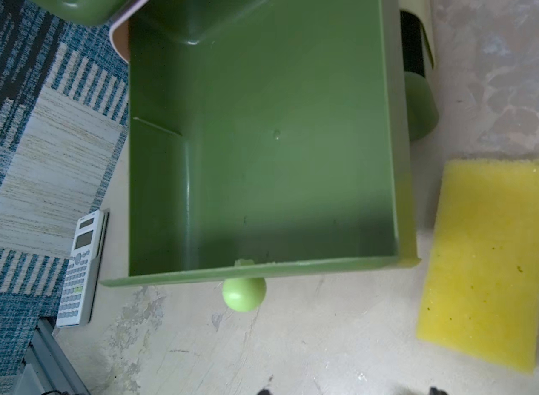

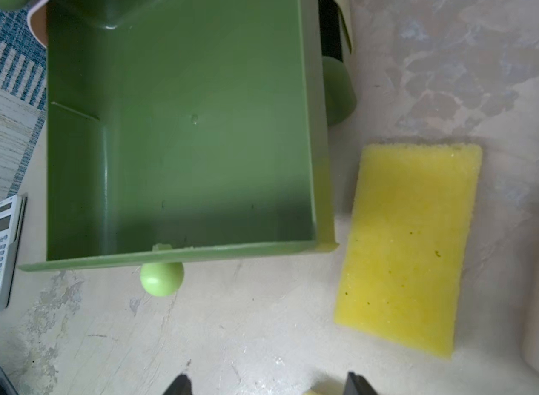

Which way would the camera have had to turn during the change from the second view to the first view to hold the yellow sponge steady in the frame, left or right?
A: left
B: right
B
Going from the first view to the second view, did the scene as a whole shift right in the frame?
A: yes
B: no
B
